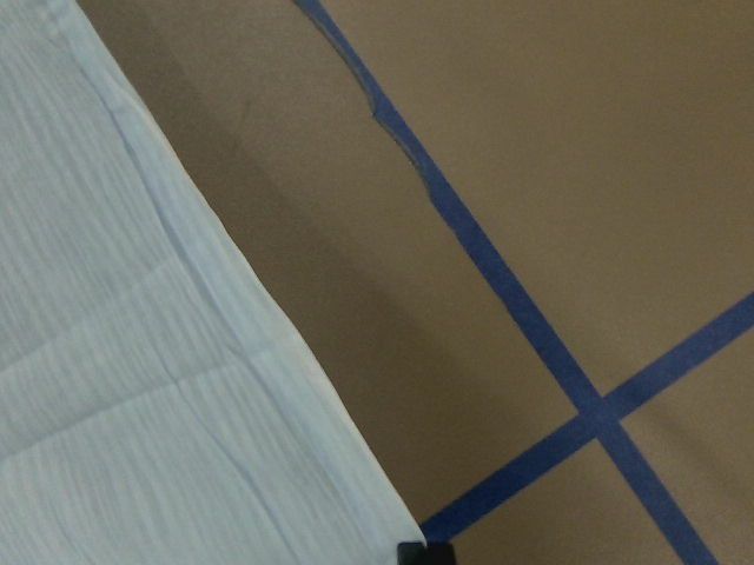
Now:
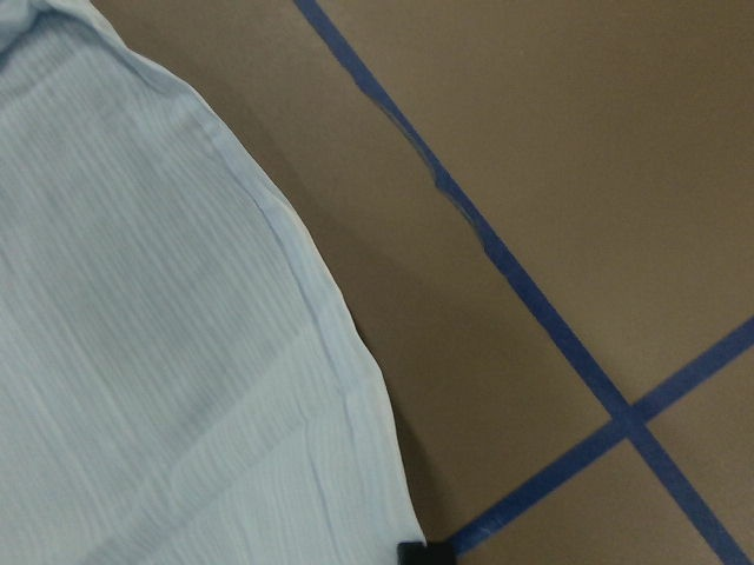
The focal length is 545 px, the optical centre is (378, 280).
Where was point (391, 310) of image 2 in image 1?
[310, 267]
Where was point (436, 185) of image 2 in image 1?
[376, 115]
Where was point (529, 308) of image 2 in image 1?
[483, 273]
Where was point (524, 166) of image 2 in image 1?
[485, 98]
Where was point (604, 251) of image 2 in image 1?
[578, 206]
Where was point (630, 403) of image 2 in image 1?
[602, 394]
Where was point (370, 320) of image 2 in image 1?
[282, 279]
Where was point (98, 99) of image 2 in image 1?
out of view
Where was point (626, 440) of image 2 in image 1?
[594, 441]
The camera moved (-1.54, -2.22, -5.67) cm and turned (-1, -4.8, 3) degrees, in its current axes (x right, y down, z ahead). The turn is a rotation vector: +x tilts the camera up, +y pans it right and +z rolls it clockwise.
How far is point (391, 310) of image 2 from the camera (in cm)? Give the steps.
Same point in image 1: (310, 267)
Lens distortion: small
With the camera's turn undone = (310, 267) rotated by (1, 4.8, -3) degrees = (355, 260)
Parallax in y = 260 - 310 = -50 px
Pixels from centre = 260 - 280 = -20 px
Depth = (focal length * move down - pixels from centre * move ahead) / parallax = (545 * (-2.22) - (-20) * (-5.67)) / (-50) = (-1209.9 - 113.4) / (-50) = -1323.3 / (-50) = 26.5 cm
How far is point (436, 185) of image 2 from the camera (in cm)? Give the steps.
Same point in image 1: (376, 115)
Lens distortion: small
With the camera's turn undone = (376, 115) rotated by (1, 4.8, -3) degrees = (413, 103)
Parallax in y = 103 - 185 = -82 px
Pixels from centre = 103 - 280 = -177 px
Depth = (focal length * move down - pixels from centre * move ahead) / parallax = (545 * (-2.22) - (-177) * (-5.67)) / (-82) = (-1209.9 - 1003.59) / (-82) = -2213.49 / (-82) = 27.0 cm
